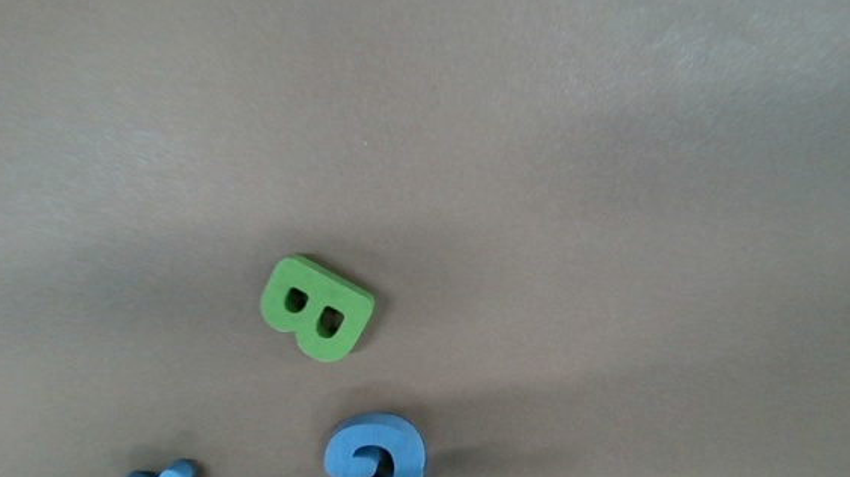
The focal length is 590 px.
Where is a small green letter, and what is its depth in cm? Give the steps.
Location: (308, 301)
Edge pixels: (267, 284), (360, 335)
Size in the image = √((360 − 267)² + (335 − 284)²) = 106 px
Real size ≈ 3.1 cm
Depth = focal length × real size ÷ size in the image = 590 × 3.1 ÷ 106 = 17.3 cm
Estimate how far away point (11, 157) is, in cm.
17.7
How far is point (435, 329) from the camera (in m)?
0.18
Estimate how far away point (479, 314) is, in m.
0.18
